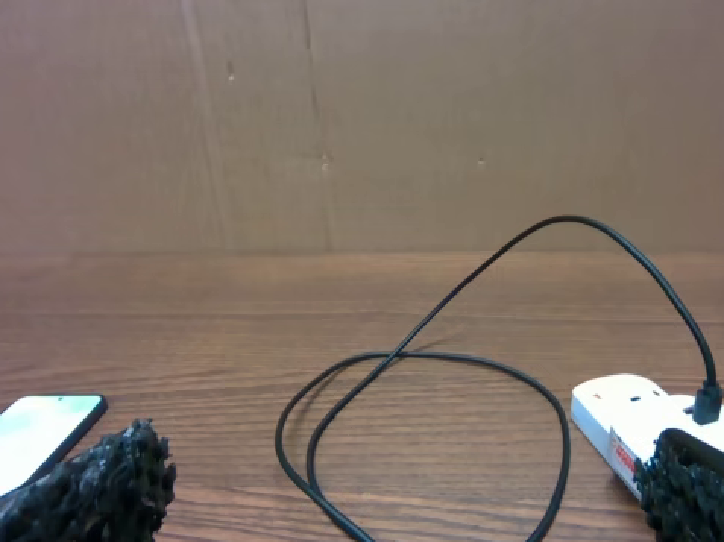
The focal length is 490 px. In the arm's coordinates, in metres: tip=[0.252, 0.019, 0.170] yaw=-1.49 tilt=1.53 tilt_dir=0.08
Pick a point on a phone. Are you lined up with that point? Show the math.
Phone: at (9, 456)
Where the gripper would land if it went straight down: below the image
Gap right in the image ≈ -0.288 m
Gap up in the image ≈ 0.172 m
Image right, in the arm's axes = (cos(yaw), sin(yaw)) = (cos(-1.49), sin(-1.49)) = (0.081, -0.997)
Image up, in the arm's axes = (-sin(yaw), cos(yaw)) = (0.997, 0.081)
Move = gap right · image right + gap up · image up = -0.288 · (0.081, -0.997) + 0.172 · (0.997, 0.081) = (0.148, 0.301) m
New position = tip + move = (0.252, 0.019) + (0.148, 0.301) = (0.400, 0.320) m
Distance to move = √(0.148² + 0.301²) = 0.335 m
Lined up (within 0.02 m)? 0.335 ≥ 0.02, so no
